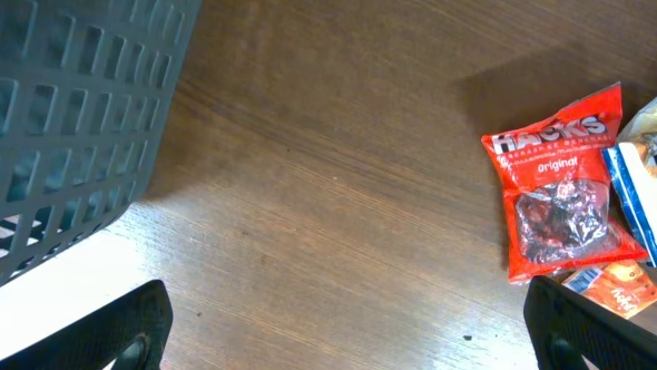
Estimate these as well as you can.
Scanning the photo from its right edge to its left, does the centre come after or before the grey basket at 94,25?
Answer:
before
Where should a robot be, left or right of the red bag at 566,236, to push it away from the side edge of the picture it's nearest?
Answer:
right
